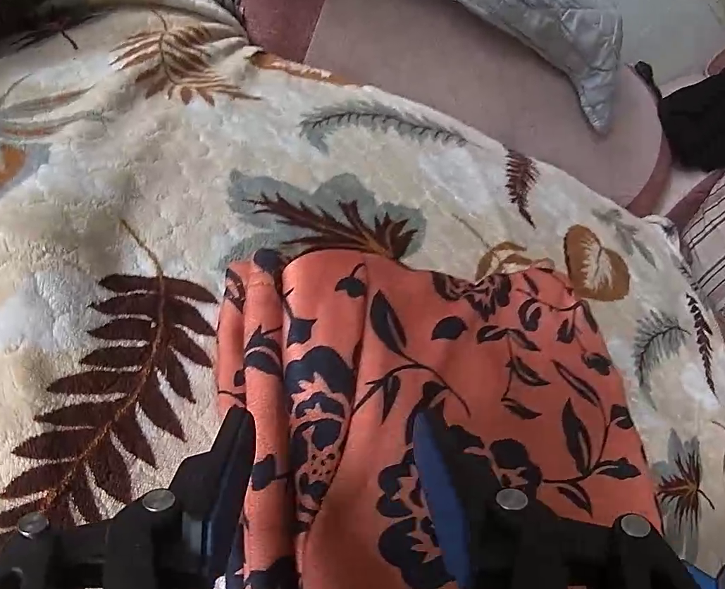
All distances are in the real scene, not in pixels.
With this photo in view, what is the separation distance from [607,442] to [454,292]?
0.119 metres

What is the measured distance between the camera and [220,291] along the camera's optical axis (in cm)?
21.7

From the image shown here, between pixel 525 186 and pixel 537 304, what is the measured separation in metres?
0.281

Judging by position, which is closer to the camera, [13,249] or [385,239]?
[13,249]

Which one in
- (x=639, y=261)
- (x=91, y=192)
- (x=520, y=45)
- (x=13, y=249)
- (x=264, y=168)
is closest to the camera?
(x=13, y=249)

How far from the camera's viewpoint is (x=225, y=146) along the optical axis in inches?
11.43

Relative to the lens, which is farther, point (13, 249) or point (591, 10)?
point (591, 10)

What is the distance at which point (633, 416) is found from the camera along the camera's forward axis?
1.055 feet

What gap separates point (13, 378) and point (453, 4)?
0.558 metres

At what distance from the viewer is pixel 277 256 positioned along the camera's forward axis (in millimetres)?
192

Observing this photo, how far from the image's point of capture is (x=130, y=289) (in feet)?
0.616

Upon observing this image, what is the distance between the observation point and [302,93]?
388mm

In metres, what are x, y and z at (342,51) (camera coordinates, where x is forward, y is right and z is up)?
(0.474, -0.020, 0.299)

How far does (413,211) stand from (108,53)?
0.977ft

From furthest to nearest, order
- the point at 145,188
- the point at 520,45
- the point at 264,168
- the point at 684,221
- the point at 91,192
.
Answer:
the point at 684,221 → the point at 520,45 → the point at 264,168 → the point at 145,188 → the point at 91,192

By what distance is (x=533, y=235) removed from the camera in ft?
1.348

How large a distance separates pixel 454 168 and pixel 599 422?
0.293 metres

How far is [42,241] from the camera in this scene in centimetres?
15.7

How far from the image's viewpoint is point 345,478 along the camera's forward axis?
0.445ft

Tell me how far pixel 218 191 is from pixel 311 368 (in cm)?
15.9

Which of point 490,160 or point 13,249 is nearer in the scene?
point 13,249

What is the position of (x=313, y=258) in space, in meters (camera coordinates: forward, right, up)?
(0.184, -0.021, 0.016)

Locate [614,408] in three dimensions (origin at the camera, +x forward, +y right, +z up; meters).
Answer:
(0.215, 0.147, -0.065)
